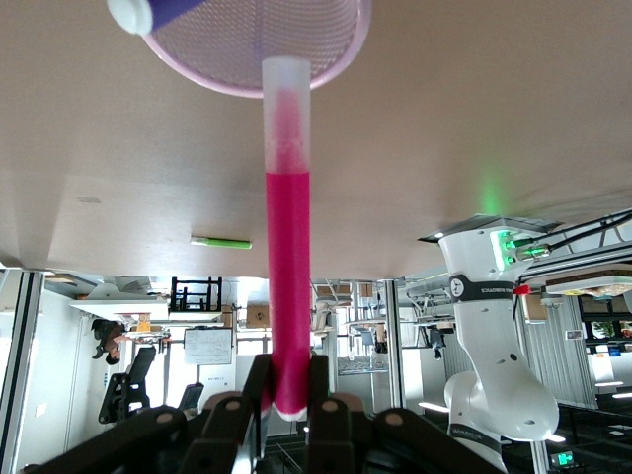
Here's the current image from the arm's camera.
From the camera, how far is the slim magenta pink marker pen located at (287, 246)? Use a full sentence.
In camera coordinates, the slim magenta pink marker pen located at (287, 246) has a depth of 12.8 centimeters.
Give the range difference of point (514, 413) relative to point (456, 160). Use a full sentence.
From the viewpoint, point (514, 413) is farther than point (456, 160) by approximately 15.5 centimeters.
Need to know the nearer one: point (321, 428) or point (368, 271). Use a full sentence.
Point (321, 428) and point (368, 271) differ in depth, and the closer of them is point (321, 428).
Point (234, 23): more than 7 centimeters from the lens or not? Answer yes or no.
Yes
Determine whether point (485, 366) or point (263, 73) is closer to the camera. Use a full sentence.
Point (485, 366) and point (263, 73) differ in depth, and the closer of them is point (263, 73).
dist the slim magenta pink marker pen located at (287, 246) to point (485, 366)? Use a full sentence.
The distance from the slim magenta pink marker pen located at (287, 246) to point (485, 366) is 69.0 centimeters.
